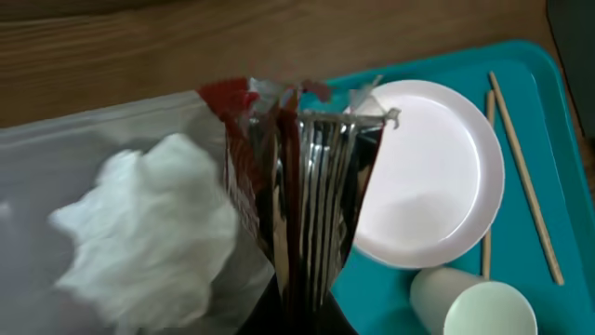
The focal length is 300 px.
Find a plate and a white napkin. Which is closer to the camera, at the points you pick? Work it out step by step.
Plate: pixel (432, 199), depth ≈ 31.1 cm
White napkin: pixel (150, 226), depth ≈ 26.8 cm
Compare the depths: 26.8 < 31.1
Closer to the camera: white napkin
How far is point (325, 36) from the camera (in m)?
0.314
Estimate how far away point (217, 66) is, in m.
0.304
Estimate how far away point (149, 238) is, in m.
0.268
